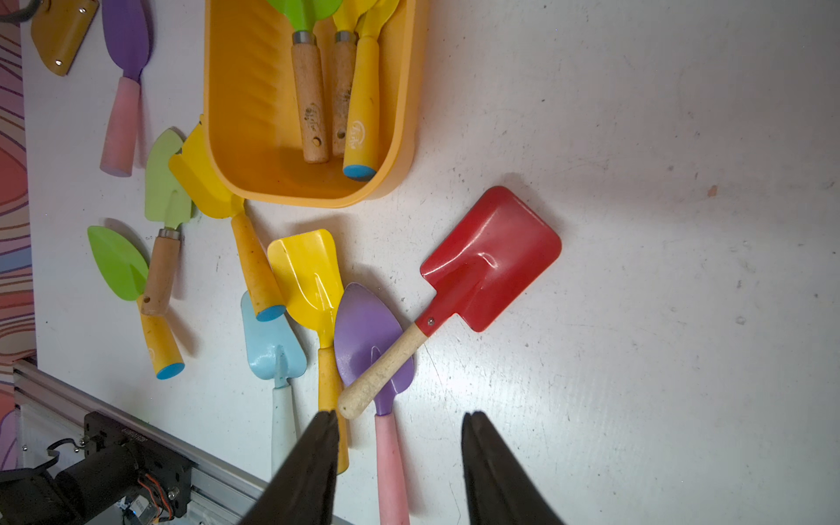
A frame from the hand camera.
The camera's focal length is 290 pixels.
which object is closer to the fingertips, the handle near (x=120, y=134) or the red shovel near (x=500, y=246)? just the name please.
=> The red shovel.
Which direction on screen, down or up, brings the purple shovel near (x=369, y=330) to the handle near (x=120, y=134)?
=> Up.
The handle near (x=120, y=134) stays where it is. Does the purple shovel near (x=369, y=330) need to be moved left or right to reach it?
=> Left.
